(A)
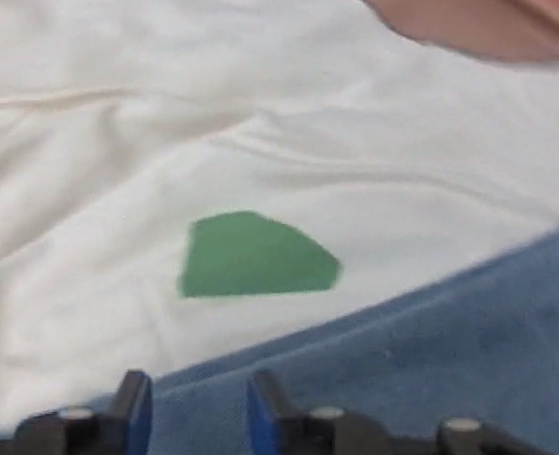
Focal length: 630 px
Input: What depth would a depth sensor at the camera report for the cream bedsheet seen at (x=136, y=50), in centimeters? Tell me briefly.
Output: 25.0 cm, roughly.
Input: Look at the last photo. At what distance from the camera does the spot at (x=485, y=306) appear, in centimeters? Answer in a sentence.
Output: Its depth is about 20.4 cm.
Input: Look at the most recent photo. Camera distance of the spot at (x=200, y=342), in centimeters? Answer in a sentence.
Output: I'd say 19.5 cm.
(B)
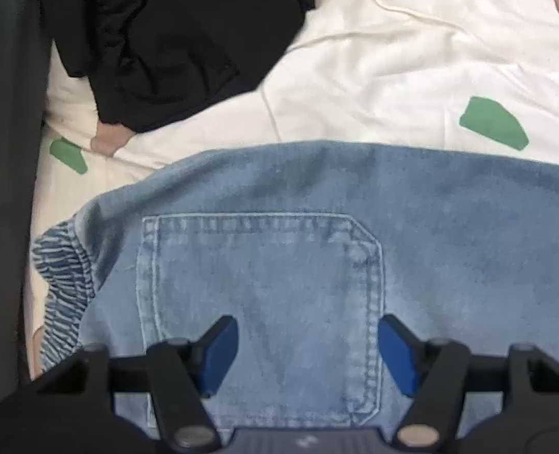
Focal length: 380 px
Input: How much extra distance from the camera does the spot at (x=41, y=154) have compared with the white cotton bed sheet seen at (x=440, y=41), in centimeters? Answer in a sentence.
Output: The spot at (x=41, y=154) is 8.0 cm farther back.
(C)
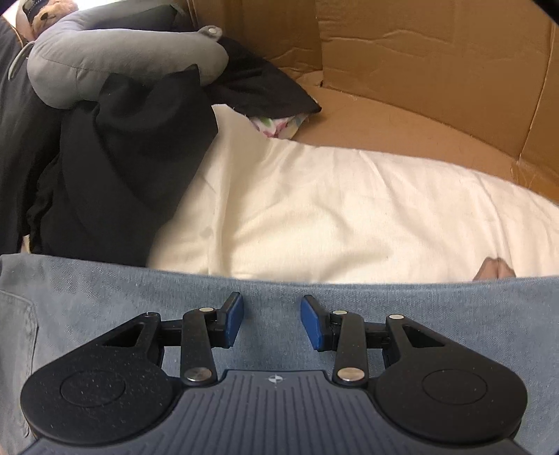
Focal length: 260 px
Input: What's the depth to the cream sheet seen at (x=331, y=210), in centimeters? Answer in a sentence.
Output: That's 18.2 cm.
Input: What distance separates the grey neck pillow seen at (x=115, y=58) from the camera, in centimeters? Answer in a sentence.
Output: It's 14.5 cm away.
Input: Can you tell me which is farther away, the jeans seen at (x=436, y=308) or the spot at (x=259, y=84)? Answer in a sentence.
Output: I'd go with the spot at (x=259, y=84).
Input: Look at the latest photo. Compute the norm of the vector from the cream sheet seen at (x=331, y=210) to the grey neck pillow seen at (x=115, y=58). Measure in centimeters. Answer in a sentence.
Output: I'd say 22.3 cm.
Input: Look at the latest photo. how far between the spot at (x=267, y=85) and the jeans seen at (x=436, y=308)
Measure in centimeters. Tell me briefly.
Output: About 27.9 cm, straight-line.
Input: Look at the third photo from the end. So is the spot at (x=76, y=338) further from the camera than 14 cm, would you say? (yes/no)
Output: yes
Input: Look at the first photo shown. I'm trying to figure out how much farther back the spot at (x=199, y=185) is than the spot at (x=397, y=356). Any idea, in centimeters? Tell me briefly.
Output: 3.0 cm behind.
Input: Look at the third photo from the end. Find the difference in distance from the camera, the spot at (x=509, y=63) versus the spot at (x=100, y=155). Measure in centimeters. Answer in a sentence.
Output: I'd say 4.1 cm.
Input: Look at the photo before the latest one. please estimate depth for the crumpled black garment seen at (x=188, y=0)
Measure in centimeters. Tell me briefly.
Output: Roughly 26.9 cm.
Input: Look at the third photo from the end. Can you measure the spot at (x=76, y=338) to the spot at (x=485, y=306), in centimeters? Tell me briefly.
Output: Approximately 13.7 cm.
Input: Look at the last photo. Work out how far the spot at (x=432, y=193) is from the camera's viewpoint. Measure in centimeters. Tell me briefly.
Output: Estimated at 17.5 cm.
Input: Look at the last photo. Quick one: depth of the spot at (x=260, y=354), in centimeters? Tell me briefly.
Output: Roughly 13.5 cm.
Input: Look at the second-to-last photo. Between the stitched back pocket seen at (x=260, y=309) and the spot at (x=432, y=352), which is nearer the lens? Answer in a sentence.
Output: The nearer one is the spot at (x=432, y=352).
